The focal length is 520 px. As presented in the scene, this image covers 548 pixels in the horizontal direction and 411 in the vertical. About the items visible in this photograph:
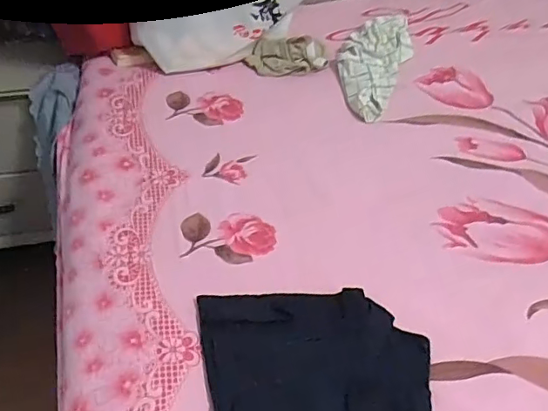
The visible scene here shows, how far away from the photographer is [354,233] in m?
0.722

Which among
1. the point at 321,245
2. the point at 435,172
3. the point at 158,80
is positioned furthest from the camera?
the point at 158,80

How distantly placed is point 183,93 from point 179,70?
0.060 meters

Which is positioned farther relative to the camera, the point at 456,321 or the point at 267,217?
the point at 267,217

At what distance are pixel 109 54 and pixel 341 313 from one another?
62.8 centimetres

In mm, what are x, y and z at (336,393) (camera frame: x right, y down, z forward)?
(68, 202, 565)

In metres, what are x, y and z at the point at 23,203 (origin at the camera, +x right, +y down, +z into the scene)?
(-0.534, -0.005, 1.119)

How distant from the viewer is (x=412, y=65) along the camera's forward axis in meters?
1.003

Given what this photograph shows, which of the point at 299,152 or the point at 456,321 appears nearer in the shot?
the point at 456,321

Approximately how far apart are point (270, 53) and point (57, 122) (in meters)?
0.399

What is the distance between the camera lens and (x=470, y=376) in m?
0.600

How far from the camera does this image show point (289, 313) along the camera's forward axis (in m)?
0.628

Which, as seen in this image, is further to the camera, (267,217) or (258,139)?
(258,139)

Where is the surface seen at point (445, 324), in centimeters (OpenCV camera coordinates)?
(21.3, 14.8, 64.9)

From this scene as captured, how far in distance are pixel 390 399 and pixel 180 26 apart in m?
0.670

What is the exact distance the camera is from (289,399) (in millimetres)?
558

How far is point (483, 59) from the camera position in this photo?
1058 millimetres

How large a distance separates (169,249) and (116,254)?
0.069 metres

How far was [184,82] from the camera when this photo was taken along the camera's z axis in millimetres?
927

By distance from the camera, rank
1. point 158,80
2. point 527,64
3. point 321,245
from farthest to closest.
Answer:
point 527,64, point 158,80, point 321,245

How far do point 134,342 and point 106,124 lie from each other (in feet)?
1.278

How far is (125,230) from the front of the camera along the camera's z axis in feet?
2.328

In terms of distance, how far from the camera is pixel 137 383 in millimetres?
568
